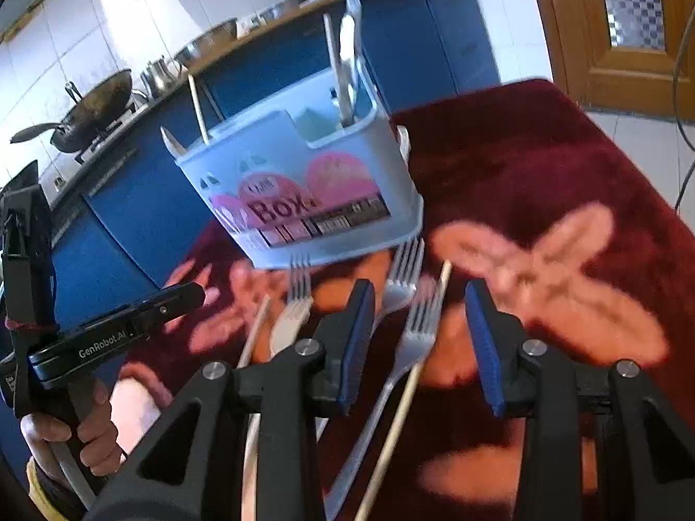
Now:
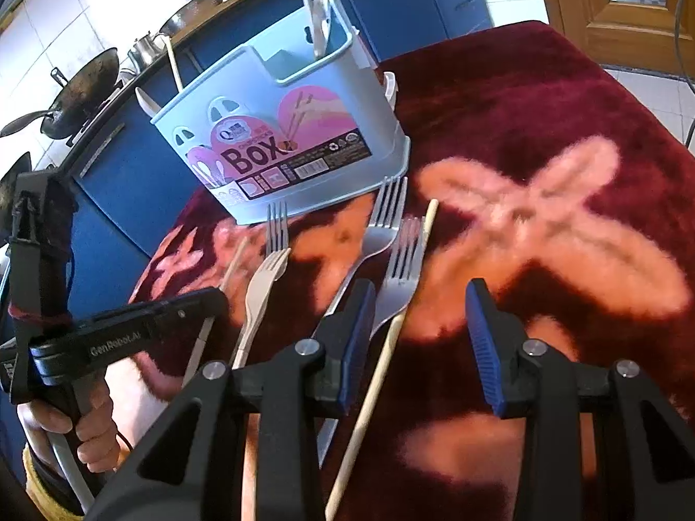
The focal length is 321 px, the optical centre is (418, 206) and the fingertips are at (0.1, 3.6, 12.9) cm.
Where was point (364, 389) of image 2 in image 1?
[387, 426]
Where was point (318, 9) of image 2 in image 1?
[344, 73]
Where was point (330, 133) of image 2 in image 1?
[354, 195]
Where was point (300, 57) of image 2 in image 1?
[324, 116]
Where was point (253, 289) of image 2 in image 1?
[278, 335]
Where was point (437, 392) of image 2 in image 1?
[452, 428]
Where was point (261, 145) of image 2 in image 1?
[287, 200]
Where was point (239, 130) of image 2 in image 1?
[268, 185]
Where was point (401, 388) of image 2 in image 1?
[421, 426]
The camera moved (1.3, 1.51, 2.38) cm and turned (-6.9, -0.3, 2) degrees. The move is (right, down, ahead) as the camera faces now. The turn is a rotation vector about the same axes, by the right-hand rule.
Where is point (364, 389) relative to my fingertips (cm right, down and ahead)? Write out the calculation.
Same point in image 1: (387, 426)
Lens distortion: too large to triangulate
Estimated depth ≈ 12.8 cm
Right of the camera ≈ -2.4 cm
Down from the camera ≈ 8.4 cm
Offset = (right, down, depth) − fingertips = (-2.4, 8.4, 12.8) − (0.1, 3.6, 12.9) = (-2.5, 4.8, -0.1) cm
If I closed now, would that point be between the fingertips? no
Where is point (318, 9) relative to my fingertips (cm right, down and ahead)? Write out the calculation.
Same point in image 1: (344, 73)
Lens distortion: too large to triangulate
Estimated depth ≈ 19.1 cm
Right of the camera ≈ -7.2 cm
Down from the camera ≈ -14.2 cm
Offset = (right, down, depth) − fingertips = (-7.2, -14.2, 19.1) − (0.1, 3.6, 12.9) = (-7.3, -17.8, 6.2) cm
If I closed now, would that point be between the fingertips? no
